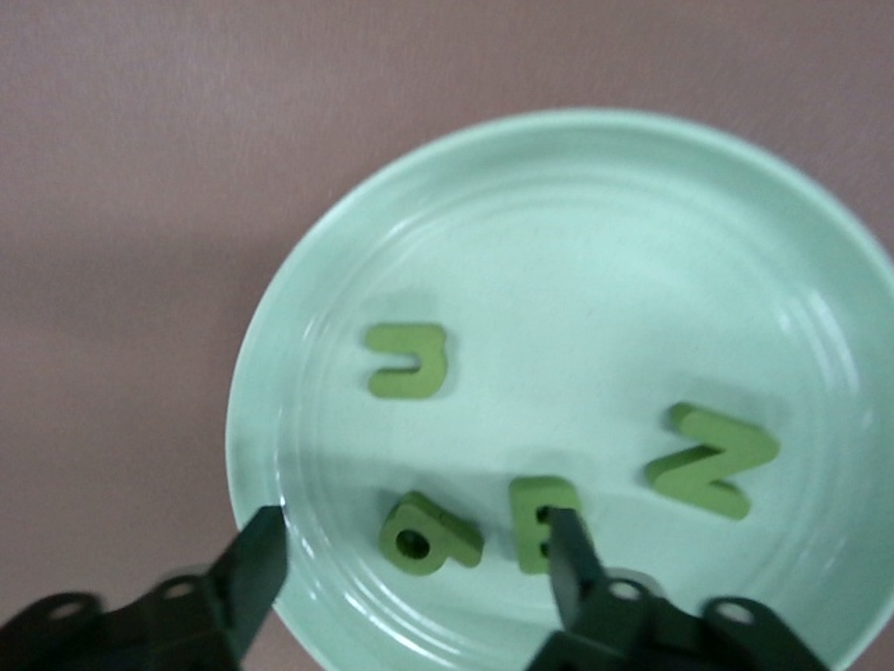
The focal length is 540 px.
[INFO] the green plate at (616,266) side-to-side offset: Right by 5.9 cm
[INFO] Tool tip up/down in camera frame to the green plate at (616,266): Up
